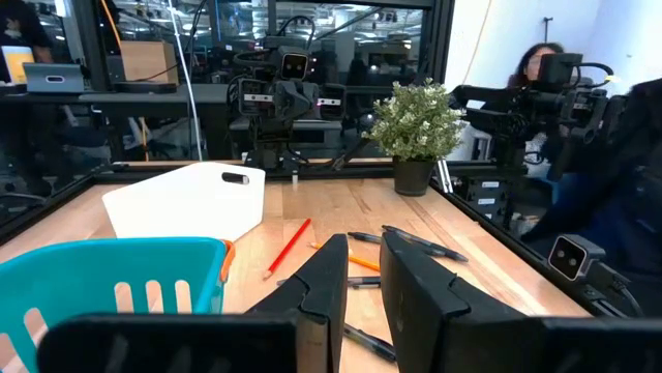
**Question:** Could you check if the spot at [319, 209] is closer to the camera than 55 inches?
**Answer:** Yes

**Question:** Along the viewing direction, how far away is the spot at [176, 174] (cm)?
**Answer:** 54

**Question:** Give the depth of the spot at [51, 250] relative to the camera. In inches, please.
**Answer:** 11

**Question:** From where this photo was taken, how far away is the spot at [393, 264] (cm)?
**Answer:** 9

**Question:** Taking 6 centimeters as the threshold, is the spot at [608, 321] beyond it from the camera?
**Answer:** No

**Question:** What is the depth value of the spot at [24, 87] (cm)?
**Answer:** 169

